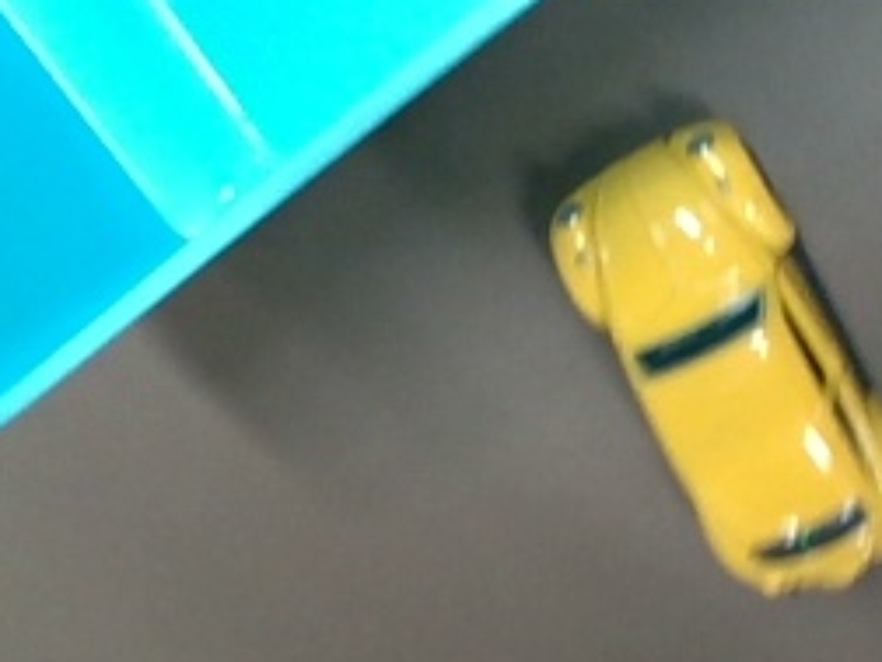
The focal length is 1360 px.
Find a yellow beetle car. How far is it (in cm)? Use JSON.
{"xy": [673, 246], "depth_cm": 28.7}
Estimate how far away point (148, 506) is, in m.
0.350
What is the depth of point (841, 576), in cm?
30.9
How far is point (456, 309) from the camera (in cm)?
32.2
